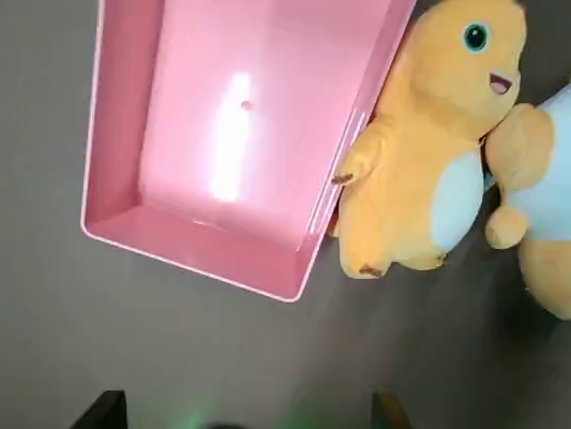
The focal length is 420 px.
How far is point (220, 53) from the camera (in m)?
0.429
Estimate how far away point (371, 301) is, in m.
0.533
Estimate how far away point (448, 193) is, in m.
0.343
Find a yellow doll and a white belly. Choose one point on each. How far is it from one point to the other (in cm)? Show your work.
Yellow doll: pixel (411, 174), depth ~ 34.1 cm
White belly: pixel (456, 203), depth ~ 34.8 cm
Offset in the image plane ~ 4.6 cm
Depth offset = 34.8 - 34.1 = 0.7 cm
Distance = sqrt(offset in the image plane**2 + depth offset**2) = sqrt(4.6**2 + 0.7**2) = 4.7 cm
